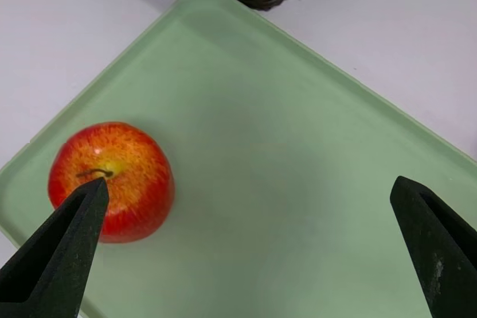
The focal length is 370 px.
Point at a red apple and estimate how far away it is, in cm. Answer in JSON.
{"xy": [110, 151], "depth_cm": 22.6}
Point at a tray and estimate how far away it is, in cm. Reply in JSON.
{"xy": [257, 307], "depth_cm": 26.0}
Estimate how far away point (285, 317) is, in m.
0.257
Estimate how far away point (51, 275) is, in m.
0.078
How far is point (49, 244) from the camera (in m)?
0.090
